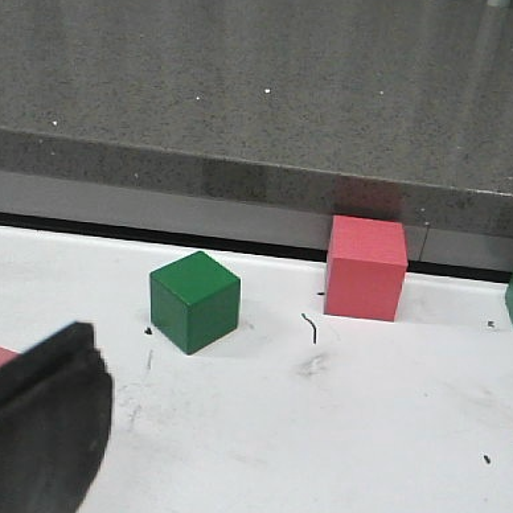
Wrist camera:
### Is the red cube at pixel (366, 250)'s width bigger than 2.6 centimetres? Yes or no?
Yes.

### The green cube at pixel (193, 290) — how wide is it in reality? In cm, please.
Just about 7.5 centimetres.

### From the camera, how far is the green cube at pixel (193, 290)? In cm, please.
The camera is 46.4 centimetres from the green cube at pixel (193, 290).

